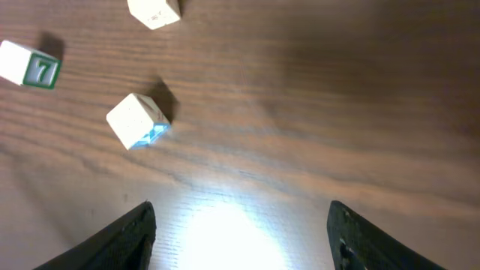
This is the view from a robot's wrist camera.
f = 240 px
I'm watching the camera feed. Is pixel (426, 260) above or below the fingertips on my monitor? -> Below
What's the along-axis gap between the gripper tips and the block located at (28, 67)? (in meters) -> 0.137 m
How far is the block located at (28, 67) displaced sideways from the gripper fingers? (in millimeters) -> Left: 178 mm
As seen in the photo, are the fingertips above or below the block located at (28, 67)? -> Below
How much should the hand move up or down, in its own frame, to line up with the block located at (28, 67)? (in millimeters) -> Up: 38 mm
